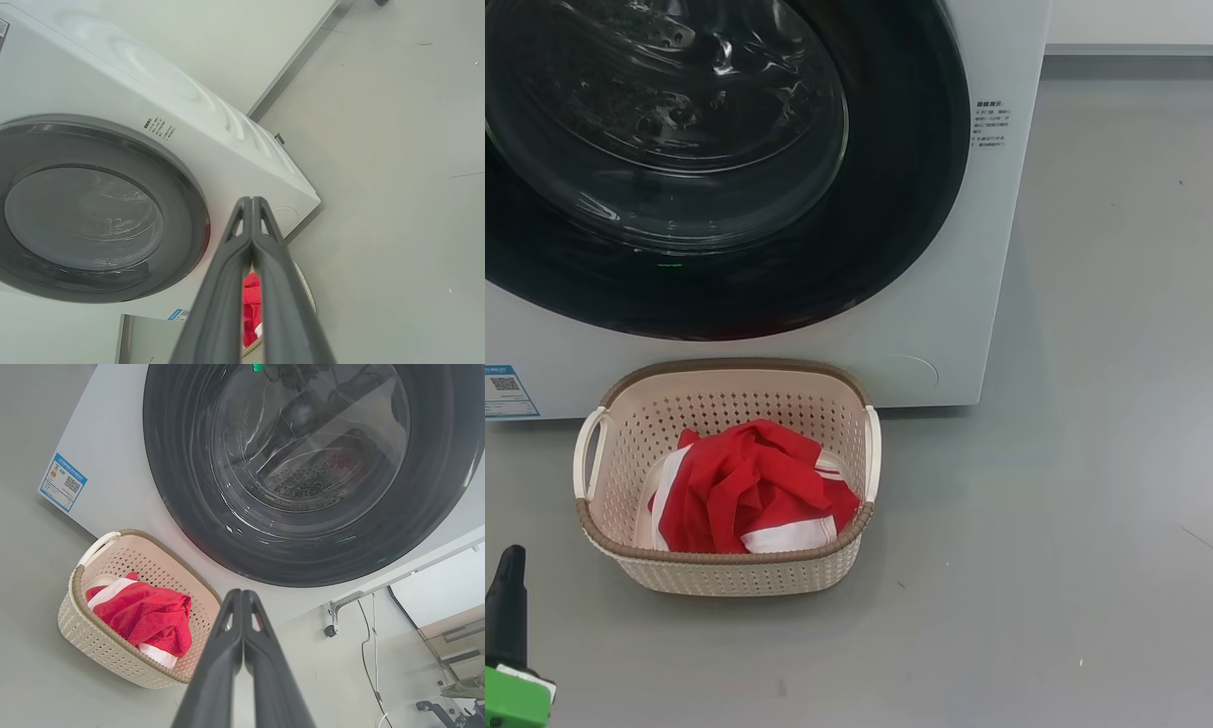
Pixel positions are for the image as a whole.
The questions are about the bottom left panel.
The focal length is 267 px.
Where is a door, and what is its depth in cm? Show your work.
Position in the image: (440, 498)
Edge pixels: (152, 475), (473, 475)
Span in pixels = 473 − 152 = 321 px
True span ≈ 44.1 cm
Distance = focal length × true span / span in pixels = 267 × 44.1 / 321 = 36.7 cm
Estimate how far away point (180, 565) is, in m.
0.53
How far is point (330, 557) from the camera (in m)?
0.44
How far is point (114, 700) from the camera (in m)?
0.42
